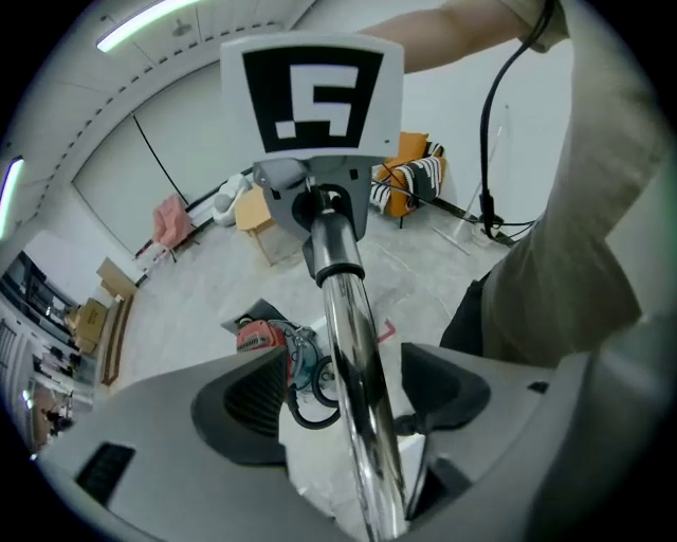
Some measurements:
**Which is the far one, the spot at pixel (446, 226) or the spot at pixel (208, 158)? Use a full sentence.**
Given the spot at pixel (446, 226) and the spot at pixel (208, 158), the farther one from the lens is the spot at pixel (208, 158).

**Tell me: the spot at pixel (400, 293) or the spot at pixel (404, 147), which is nearer the camera? Use a full sentence.**
In the comparison between the spot at pixel (400, 293) and the spot at pixel (404, 147), the closer to the camera is the spot at pixel (400, 293).

**distance camera the spot at pixel (465, 202)
No need to be exact. Use a full sentence.**
By my estimate, the spot at pixel (465, 202) is 4 feet from the camera.

**Give the 3D distance separating the spot at pixel (465, 202) and the spot at pixel (262, 223). No need to be exact. Use a full sentence.**
The straight-line distance between the spot at pixel (465, 202) and the spot at pixel (262, 223) is 6 feet.

**Depth to the spot at pixel (262, 223), please. No need to be exact. Use a full sentence.**
Measured from the camera, the spot at pixel (262, 223) is 4 feet away.

**How far does the camera sit from the spot at pixel (302, 274)? No need to be exact. Use a full sentence.**
The distance between the lens and the spot at pixel (302, 274) is 4 feet.

**How far is the spot at pixel (446, 226) away from the spot at pixel (302, 274)? No need to be exact. Use a full sentence.**
Going straight from the spot at pixel (446, 226) to the spot at pixel (302, 274) covers 5 feet.

